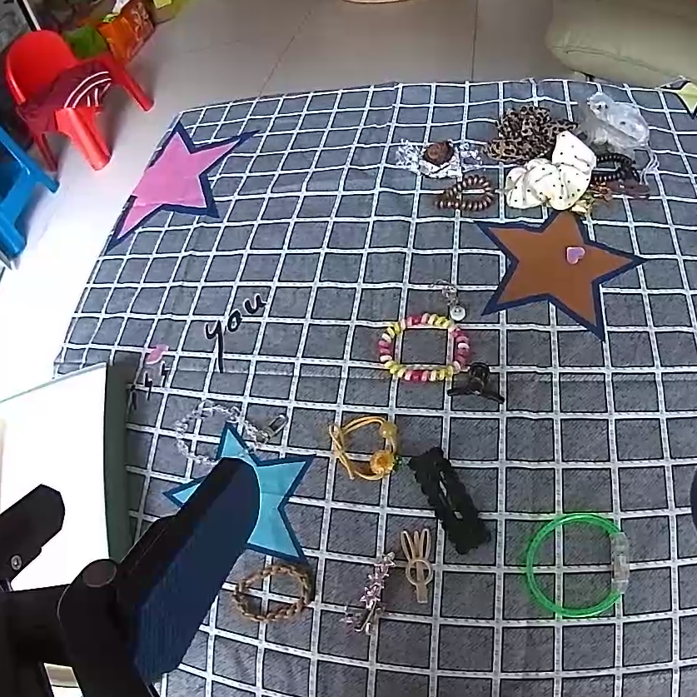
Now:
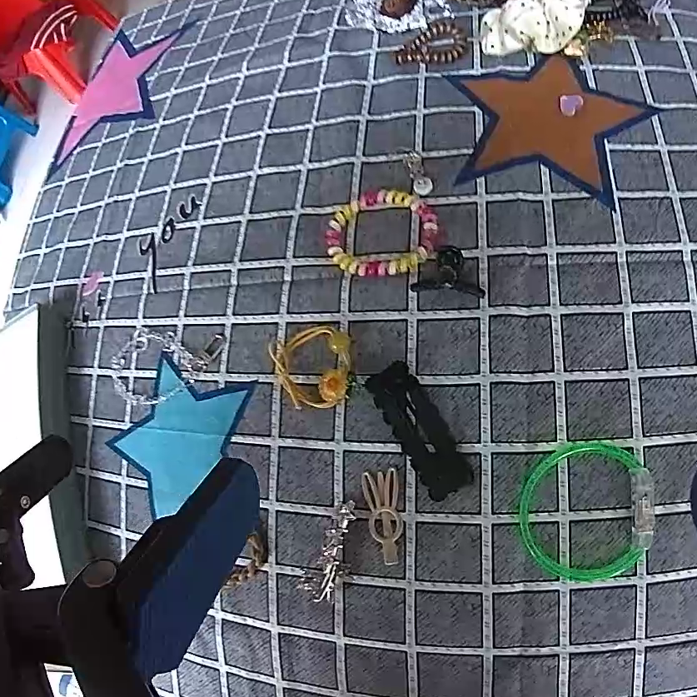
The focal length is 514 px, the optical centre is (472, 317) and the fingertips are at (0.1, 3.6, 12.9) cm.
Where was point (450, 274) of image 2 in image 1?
[479, 384]
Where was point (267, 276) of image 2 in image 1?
[326, 372]
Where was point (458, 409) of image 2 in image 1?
[480, 486]
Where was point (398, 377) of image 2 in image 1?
[434, 460]
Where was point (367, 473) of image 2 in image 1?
[405, 531]
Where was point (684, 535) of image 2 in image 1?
[653, 585]
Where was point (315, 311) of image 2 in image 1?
[367, 404]
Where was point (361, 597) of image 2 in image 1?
[394, 630]
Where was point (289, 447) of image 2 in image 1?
[340, 509]
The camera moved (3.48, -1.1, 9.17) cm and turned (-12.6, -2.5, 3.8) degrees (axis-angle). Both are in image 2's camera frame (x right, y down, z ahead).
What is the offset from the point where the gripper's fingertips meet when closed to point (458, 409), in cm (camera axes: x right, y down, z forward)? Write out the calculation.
Match in image 1: (480, 486)
Lens distortion: small
Without the rotation = (480, 486) rotated by (12.6, 2.5, -3.8) degrees = (509, 366)
Parallax in x = 509 - 458 = 51 px
Pixels from centre = 509 - 472 = 37 px
Depth = (focal length * move right - pixels from centre * move ahead) / parallax = (514 * 3.48 - 37 * 9.17) / 51 = (1788.72 - 339.29) / 51 = 1449.43 / 51 = 28.4 cm
Right of the camera = (x - centre x) * depth / focal length = (458 - 472) * 28.4 / 514 = -0.8 cm
Down from the camera = (y - centre y) * depth / focal length = (409 - 317) * 28.4 / 514 = 5.1 cm
From the fingertips = (right, down, depth) - fingertips = (-0.8, 5.1, 28.4) - (0.1, 3.6, 12.9) = (-0.9, 1.5, 15.5) cm
If I closed now, would that point be between the fingertips? no
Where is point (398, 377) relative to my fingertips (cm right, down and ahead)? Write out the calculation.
Match in image 1: (434, 460)
Lens distortion: small
Without the rotation = (434, 460) rotated by (12.6, 2.5, -3.8) degrees = (463, 345)
Parallax in x = 463 - 398 = 65 px
Pixels from centre = 463 - 472 = -9 px
Depth = (focal length * move right - pixels from centre * move ahead) / parallax = (514 * 3.48 - (-9) * 9.17) / 65 = (1788.72 - (-82.53)) / 65 = 1871.25 / 65 = 28.8 cm
Right of the camera = (x - centre x) * depth / focal length = (398 - 472) * 28.8 / 514 = -4.1 cm
Down from the camera = (y - centre y) * depth / focal length = (377 - 317) * 28.8 / 514 = 3.4 cm
From the fingertips = (right, down, depth) - fingertips = (-4.1, 3.4, 28.8) - (0.1, 3.6, 12.9) = (-4.2, -0.2, 15.9) cm
If I closed now, would that point be between the fingertips? no
